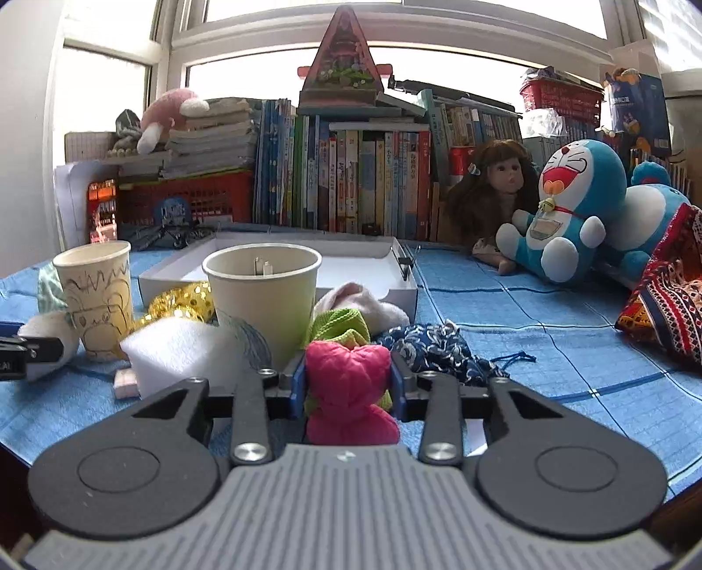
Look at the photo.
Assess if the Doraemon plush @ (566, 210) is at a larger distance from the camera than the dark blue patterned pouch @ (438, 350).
yes

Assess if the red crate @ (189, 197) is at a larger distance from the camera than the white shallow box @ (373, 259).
yes

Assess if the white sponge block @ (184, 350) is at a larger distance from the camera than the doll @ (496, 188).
no

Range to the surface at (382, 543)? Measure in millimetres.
Maybe 35 mm.

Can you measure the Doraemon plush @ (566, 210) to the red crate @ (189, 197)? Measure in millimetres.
Roughly 700 mm in a straight line.

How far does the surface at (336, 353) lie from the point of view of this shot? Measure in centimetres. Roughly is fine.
I'd say 12 cm.

